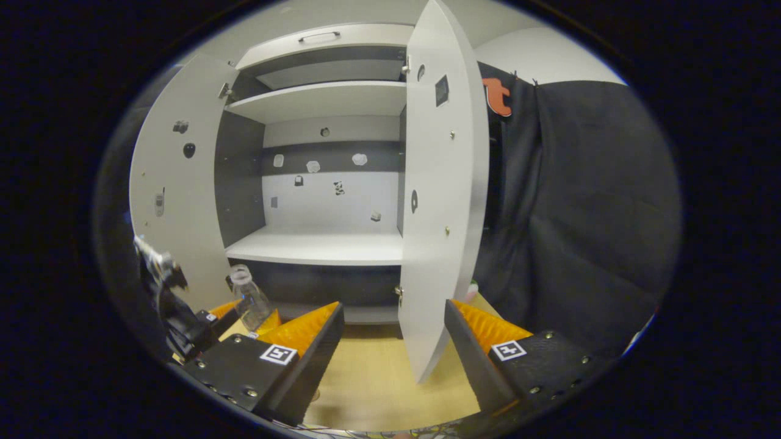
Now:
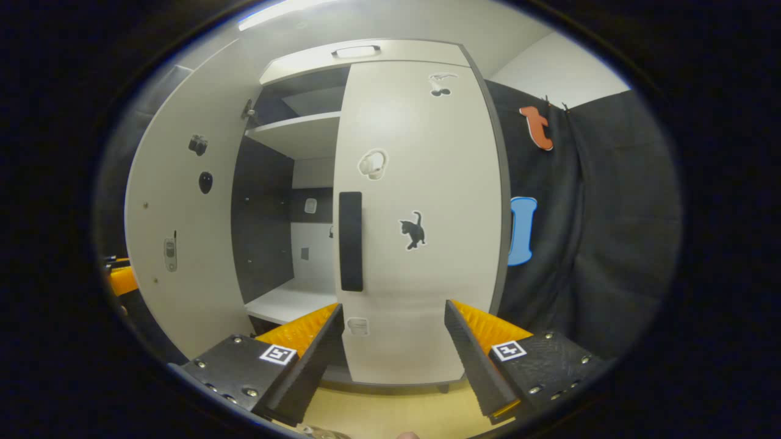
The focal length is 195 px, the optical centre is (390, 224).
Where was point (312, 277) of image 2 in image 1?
[281, 222]
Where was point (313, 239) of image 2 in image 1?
[281, 189]
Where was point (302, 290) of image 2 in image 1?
[273, 233]
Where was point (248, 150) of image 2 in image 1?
[227, 121]
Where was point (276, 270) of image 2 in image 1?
[250, 217]
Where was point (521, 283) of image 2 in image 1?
hidden
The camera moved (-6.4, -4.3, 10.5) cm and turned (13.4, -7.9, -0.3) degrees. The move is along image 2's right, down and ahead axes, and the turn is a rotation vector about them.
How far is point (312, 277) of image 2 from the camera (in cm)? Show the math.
Match in image 1: (281, 222)
Lens distortion: too large to triangulate
Estimated depth ≈ 57.3 cm
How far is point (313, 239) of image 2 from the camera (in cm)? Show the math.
Match in image 1: (281, 189)
Lens distortion: too large to triangulate
Estimated depth ≈ 57.0 cm
